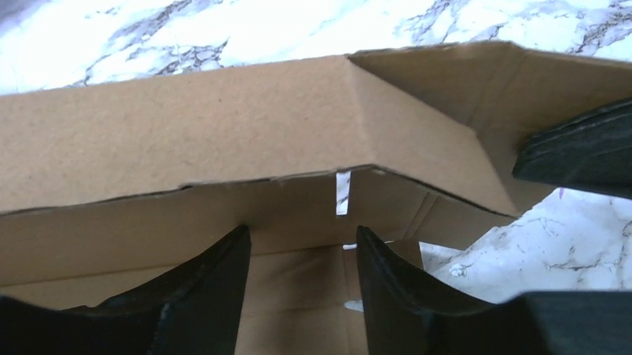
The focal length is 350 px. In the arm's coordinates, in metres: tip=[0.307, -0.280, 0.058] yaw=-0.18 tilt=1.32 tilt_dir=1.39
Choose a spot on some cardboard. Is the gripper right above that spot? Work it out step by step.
Cardboard: pixel (125, 168)
Where the gripper would land: (302, 234)
Error right in the image ≈ -0.025 m
Error up in the image ≈ -0.021 m (as if seen from straight overhead; perspective puts the point's pixel above the landing spot)
Image right, in the arm's axes = (cos(yaw), sin(yaw)) = (cos(-0.18), sin(-0.18)) = (0.984, -0.179)
Image up, in the arm's axes = (-sin(yaw), cos(yaw)) = (0.179, 0.984)
Move = error right * image right + error up * image up = -0.025 * (0.984, -0.179) + (-0.021) * (0.179, 0.984) = (-0.028, -0.016) m
New position = tip + move = (0.307, -0.280) + (-0.028, -0.016) = (0.279, -0.296) m
Distance to move = sqrt((-0.028)^2 + (-0.016)^2) = 0.032 m
Lined up (within 0.02 m)? 0.032 >= 0.02, so no
